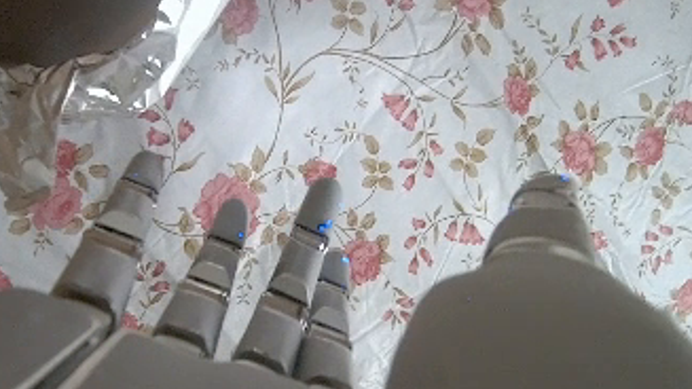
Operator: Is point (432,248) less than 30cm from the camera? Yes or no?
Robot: no
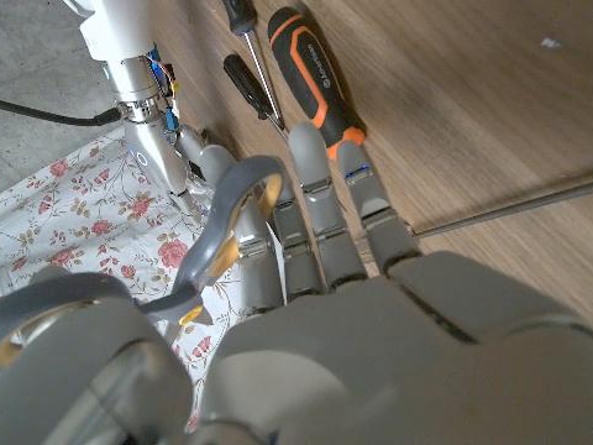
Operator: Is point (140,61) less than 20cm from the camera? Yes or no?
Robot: no
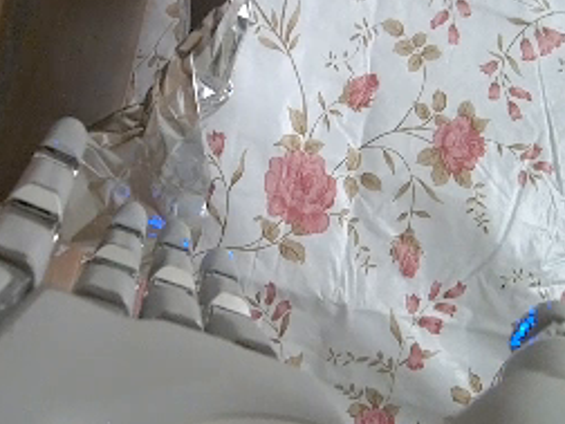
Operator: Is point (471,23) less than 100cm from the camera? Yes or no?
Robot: yes
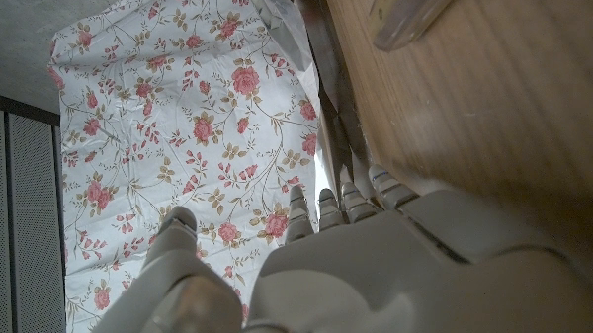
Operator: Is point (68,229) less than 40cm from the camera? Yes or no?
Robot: no
